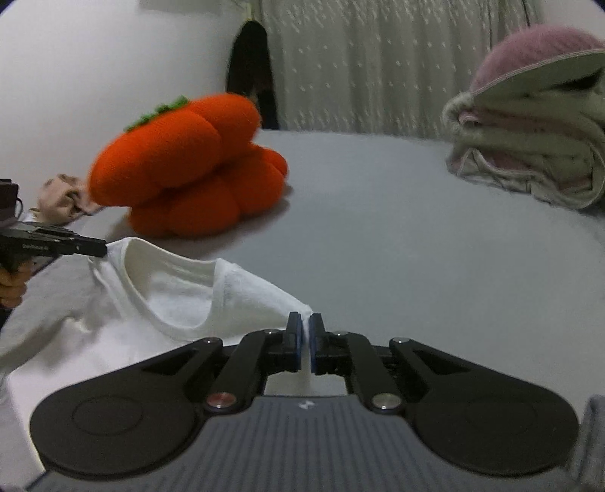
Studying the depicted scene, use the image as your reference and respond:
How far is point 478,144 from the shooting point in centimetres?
59.1

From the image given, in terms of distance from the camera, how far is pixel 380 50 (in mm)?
1704

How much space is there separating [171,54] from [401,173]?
2044mm

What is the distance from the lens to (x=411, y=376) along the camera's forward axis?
0.225ft

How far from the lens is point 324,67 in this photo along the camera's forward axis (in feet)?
6.613

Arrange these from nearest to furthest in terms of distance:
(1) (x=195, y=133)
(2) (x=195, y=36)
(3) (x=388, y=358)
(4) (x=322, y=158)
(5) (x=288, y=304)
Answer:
(3) (x=388, y=358)
(5) (x=288, y=304)
(1) (x=195, y=133)
(4) (x=322, y=158)
(2) (x=195, y=36)

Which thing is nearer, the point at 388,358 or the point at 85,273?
the point at 388,358

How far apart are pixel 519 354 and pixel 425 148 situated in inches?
37.61

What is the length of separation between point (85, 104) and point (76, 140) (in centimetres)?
24.8

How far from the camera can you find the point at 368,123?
2.091 m

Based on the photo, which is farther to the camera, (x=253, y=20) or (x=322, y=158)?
(x=253, y=20)

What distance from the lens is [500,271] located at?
0.323 metres

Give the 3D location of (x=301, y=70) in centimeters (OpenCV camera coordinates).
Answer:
(-2.7, -159.0, 211.9)

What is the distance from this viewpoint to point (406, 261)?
37.2 centimetres

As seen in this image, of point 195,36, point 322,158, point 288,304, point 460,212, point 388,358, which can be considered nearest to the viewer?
point 388,358

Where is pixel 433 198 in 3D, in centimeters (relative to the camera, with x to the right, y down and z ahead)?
(27.5, -10.9, 55.0)

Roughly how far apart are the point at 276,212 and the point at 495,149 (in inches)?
23.09

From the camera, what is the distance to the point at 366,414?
5.1 centimetres

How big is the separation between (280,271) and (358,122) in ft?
6.934

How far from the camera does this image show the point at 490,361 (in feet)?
0.697

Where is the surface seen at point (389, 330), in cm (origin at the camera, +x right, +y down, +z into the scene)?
(8.8, 8.3, 27.3)

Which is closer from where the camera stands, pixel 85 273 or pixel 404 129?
pixel 85 273

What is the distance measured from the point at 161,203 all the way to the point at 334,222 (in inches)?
12.81
